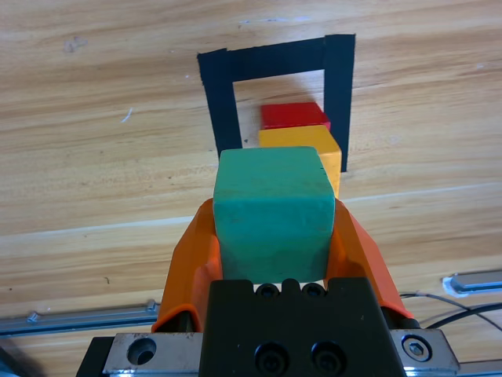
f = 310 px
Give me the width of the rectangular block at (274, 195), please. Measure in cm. 4.1 cm.
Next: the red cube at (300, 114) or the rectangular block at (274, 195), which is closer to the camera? The rectangular block.
